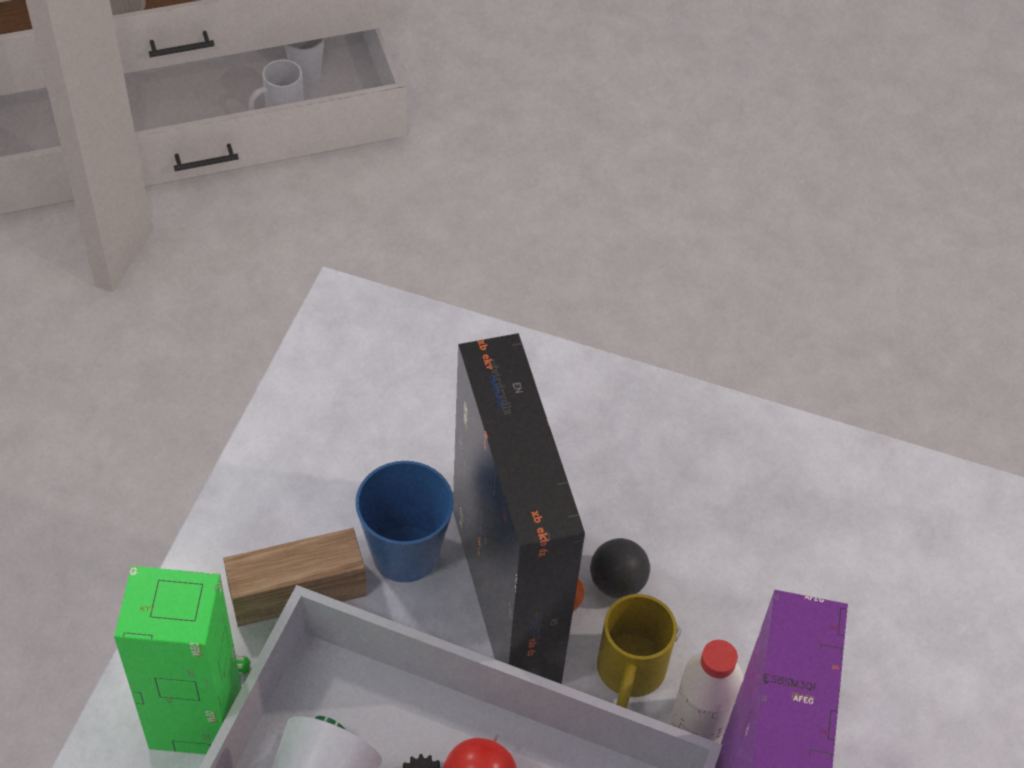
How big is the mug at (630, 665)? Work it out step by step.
Physical size ≈ 10.5 cm
Opposite edges: (620, 706), (648, 595)
Apparent size = √((648 - 620)² + (706 - 595)²) = 114 px
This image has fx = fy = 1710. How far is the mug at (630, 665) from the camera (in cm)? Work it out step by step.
Depth = focal length × physical size / apparent size = 1710 × 10.5 / 114 = 157.5 cm
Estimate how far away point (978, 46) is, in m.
3.259
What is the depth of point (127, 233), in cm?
279.8
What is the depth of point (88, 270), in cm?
284.2
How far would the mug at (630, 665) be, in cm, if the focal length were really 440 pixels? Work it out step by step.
Depth = focal length × physical size / apparent size = 440 × 10.5 / 114 = 40.5 cm
